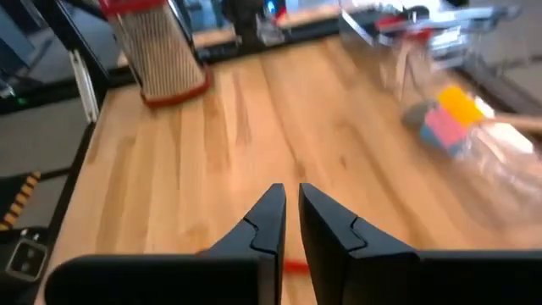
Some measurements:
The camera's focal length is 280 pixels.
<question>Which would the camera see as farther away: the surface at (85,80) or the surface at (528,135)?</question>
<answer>the surface at (85,80)</answer>
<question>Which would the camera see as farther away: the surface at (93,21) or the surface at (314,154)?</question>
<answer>the surface at (93,21)</answer>
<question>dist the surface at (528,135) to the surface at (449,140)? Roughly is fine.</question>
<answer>13 centimetres</answer>
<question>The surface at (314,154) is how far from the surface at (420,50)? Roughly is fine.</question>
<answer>23 centimetres</answer>
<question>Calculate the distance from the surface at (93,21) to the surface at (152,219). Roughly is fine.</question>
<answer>47 centimetres</answer>
